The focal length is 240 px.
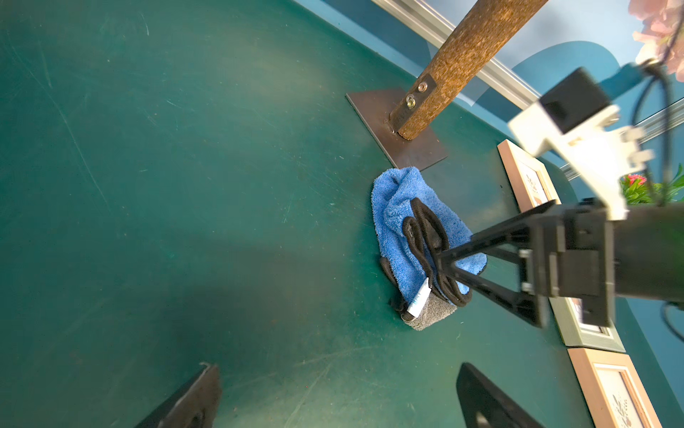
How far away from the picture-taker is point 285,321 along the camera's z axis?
18.1 centimetres

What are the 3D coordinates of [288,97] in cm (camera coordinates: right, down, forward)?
(-5.8, -13.2, 27.1)

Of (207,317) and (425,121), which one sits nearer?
(207,317)

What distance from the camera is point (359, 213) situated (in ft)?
0.833

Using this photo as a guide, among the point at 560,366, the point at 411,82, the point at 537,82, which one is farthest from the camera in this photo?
the point at 537,82

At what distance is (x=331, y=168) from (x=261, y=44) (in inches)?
6.67

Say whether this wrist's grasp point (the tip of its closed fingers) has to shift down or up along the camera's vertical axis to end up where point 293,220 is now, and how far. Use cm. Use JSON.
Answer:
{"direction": "up", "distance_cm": 5.1}

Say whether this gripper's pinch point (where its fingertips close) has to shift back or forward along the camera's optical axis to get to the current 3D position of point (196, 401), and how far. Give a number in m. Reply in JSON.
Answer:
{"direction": "back", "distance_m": 0.022}

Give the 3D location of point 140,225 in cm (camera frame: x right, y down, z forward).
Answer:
(-13.5, 0.2, 16.2)

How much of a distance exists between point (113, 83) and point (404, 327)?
1.033ft

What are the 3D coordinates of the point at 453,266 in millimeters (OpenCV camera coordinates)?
(95, 34, 198)

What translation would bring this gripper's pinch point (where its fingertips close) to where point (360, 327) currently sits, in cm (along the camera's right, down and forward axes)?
(1.8, 3.5, 11.2)

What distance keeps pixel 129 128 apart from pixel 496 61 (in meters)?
0.550

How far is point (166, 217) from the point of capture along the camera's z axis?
17.1 cm

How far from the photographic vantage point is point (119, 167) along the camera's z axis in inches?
6.69

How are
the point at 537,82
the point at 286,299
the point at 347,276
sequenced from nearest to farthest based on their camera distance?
1. the point at 286,299
2. the point at 347,276
3. the point at 537,82

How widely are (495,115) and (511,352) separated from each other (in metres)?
0.444

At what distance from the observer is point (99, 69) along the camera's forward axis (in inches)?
7.47

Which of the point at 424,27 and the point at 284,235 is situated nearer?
the point at 284,235

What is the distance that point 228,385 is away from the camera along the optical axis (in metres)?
0.152

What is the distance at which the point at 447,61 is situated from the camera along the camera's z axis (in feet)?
0.880

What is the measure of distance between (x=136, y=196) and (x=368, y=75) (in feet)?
1.095

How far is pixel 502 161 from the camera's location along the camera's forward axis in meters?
0.475

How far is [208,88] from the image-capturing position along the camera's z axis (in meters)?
0.228

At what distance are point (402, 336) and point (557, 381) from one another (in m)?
0.247

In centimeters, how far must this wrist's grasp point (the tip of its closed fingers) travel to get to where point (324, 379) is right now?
10.3

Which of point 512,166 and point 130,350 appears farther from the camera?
point 512,166
